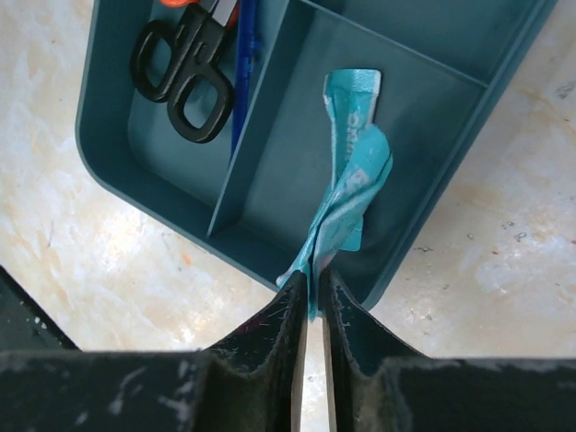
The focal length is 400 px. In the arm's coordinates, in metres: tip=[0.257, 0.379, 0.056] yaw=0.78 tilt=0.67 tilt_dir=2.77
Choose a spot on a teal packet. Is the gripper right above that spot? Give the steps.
Teal packet: pixel (350, 90)
Where the gripper would land: (339, 251)
Gap right in the picture ≈ 0.005 m
Gap up in the picture ≈ 0.069 m
Picture right, in the arm's axes = (cos(yaw), sin(yaw)) = (cos(0.78), sin(0.78)) = (0.711, 0.703)
Picture up, in the arm's axes = (-sin(yaw), cos(yaw)) = (-0.703, 0.711)
Move = gap right · picture right + gap up · picture up = 0.005 · (0.711, 0.703) + 0.069 · (-0.703, 0.711) = (-0.045, 0.053) m
Target = tip + move = (0.257, 0.379) + (-0.045, 0.053) = (0.212, 0.432) m
Distance to move = √((-0.045)² + 0.053²) = 0.070 m
Lined up (within 0.02 m)? 0.070 ≥ 0.02, so no
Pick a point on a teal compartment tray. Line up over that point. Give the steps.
Teal compartment tray: pixel (446, 46)
Where the gripper would land: (339, 251)
Gap right in the picture ≈ 0.040 m
Gap up in the picture ≈ 0.084 m
Picture right, in the arm's axes = (cos(yaw), sin(yaw)) = (cos(0.78), sin(0.78)) = (0.711, 0.703)
Picture up, in the arm's axes = (-sin(yaw), cos(yaw)) = (-0.703, 0.711)
Move = gap right · picture right + gap up · picture up = 0.040 · (0.711, 0.703) + 0.084 · (-0.703, 0.711) = (-0.031, 0.088) m
Target = tip + move = (0.257, 0.379) + (-0.031, 0.088) = (0.226, 0.467) m
Distance to move = √((-0.031)² + 0.088²) = 0.093 m
Lined up before the move (within 0.02 m)? 0.093 ≥ 0.02, so no
